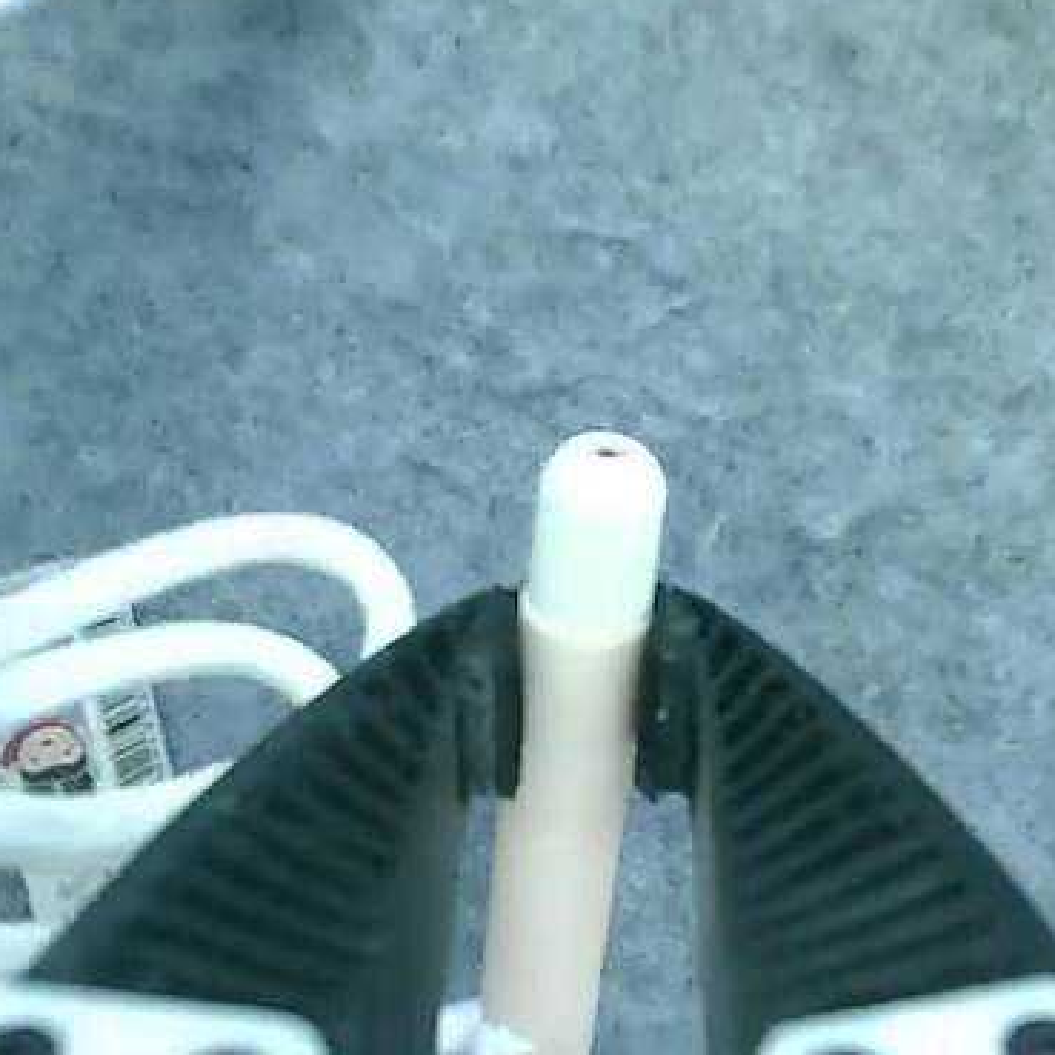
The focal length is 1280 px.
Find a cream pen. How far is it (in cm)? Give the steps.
Pixel: (587, 544)
Opposite edges: (521, 740), (632, 753)
Apparent size = sqrt((632 - 521)^2 + (753 - 740)^2) = 112 px
Real size: about 1.1 cm
Depth = focal length * real size / apparent size = 1280 * 1.1 / 112 = 12.6 cm
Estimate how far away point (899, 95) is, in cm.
17.7
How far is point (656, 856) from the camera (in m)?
0.179
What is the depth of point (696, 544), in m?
0.178
